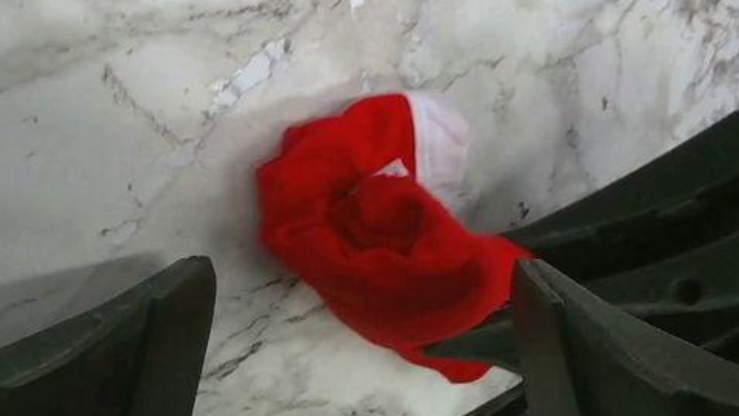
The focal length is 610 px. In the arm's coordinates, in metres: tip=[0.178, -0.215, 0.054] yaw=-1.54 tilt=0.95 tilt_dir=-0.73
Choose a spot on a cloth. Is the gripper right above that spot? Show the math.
Cloth: pixel (354, 216)
Where the gripper would land: (295, 247)
Error right in the image ≈ 0.018 m
Error up in the image ≈ 0.005 m
Image right, in the arm's axes = (cos(yaw), sin(yaw)) = (cos(-1.54), sin(-1.54)) = (0.031, -1.000)
Image up, in the arm's axes = (-sin(yaw), cos(yaw)) = (1.000, 0.031)
Move = error right × image right + error up × image up = 0.018 × (0.031, -1.000) + 0.005 × (1.000, 0.031) = (0.006, -0.018) m
New position = tip + move = (0.178, -0.215) + (0.006, -0.018) = (0.184, -0.233) m
Length of the move = √(0.006² + (-0.018)²) = 0.019 m
Lined up (within 0.02 m)? 0.019 < 0.02, so yes
